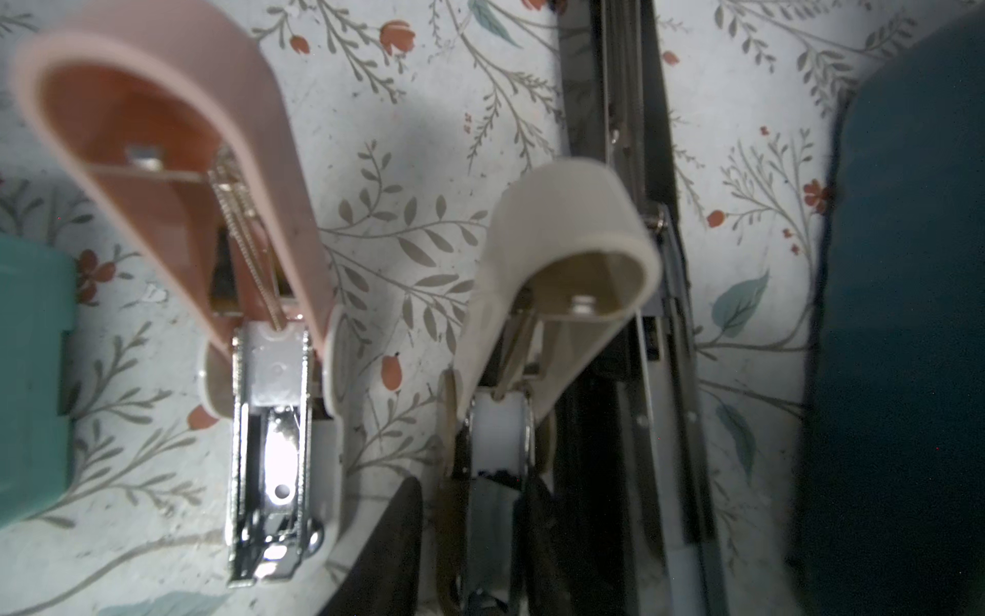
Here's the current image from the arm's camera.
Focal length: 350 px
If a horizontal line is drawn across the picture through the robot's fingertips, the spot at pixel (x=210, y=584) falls below it.
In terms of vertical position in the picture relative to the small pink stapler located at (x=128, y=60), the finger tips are further down.
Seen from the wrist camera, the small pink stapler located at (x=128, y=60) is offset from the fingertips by 3.2cm left.
